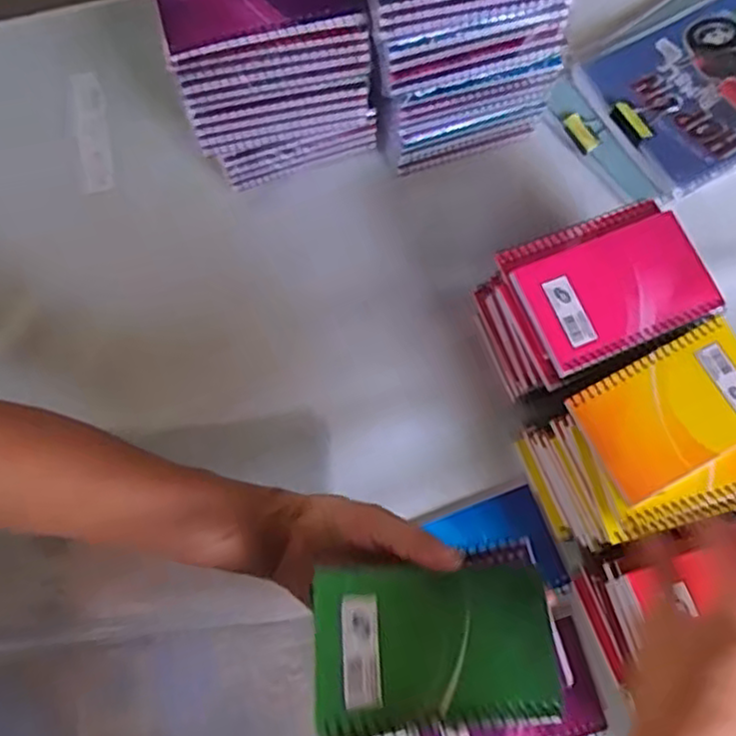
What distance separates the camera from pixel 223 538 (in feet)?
1.323

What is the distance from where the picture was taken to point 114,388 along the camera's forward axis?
0.571 metres

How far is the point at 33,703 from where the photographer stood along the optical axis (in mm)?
494

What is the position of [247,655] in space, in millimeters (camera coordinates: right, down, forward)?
(-88, 209, 506)

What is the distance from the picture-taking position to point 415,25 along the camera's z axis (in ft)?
1.478

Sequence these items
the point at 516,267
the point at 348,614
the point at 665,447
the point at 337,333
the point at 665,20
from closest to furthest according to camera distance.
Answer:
the point at 348,614 < the point at 665,447 < the point at 516,267 < the point at 337,333 < the point at 665,20

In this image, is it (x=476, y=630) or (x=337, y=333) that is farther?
(x=337, y=333)

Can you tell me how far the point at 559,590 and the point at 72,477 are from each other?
0.348 meters

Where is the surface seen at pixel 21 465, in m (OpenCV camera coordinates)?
(-0.185, 0.053, 0.379)

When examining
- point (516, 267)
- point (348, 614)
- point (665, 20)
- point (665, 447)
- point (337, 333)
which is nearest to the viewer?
point (348, 614)

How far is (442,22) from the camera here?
453 mm

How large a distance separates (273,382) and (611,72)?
0.418m

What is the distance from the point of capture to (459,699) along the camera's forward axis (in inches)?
14.02

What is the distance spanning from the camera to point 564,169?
62.6 cm

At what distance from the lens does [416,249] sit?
602mm

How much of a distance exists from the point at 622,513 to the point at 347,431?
22.1cm

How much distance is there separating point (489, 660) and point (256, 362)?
30.2cm

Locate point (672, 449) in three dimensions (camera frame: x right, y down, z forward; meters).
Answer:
(0.200, 0.054, 0.447)

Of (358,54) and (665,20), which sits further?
(665,20)

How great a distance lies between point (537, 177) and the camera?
0.622m

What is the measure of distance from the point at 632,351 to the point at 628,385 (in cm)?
3.2
